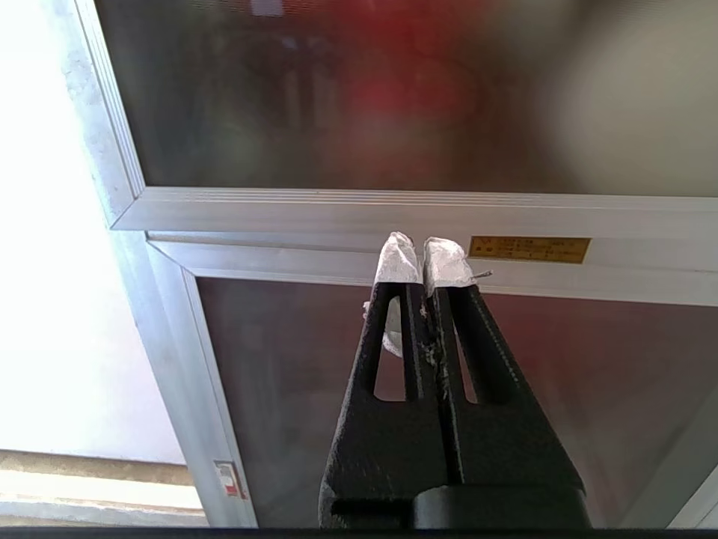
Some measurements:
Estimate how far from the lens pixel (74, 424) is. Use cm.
Seen from the camera, pixel (74, 424) lies at a depth of 96.1 centimeters.
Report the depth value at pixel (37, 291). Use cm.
The estimated depth of pixel (37, 291) from the camera is 73.9 centimeters.
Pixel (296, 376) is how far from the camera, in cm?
From the viewpoint of this photo, pixel (296, 376) is 47.1 centimeters away.
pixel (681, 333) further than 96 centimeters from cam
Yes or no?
no
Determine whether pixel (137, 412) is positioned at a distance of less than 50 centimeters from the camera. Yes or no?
no
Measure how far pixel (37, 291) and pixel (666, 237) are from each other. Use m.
The segment joining pixel (37, 291) and pixel (666, 237) has a length of 0.818 meters.
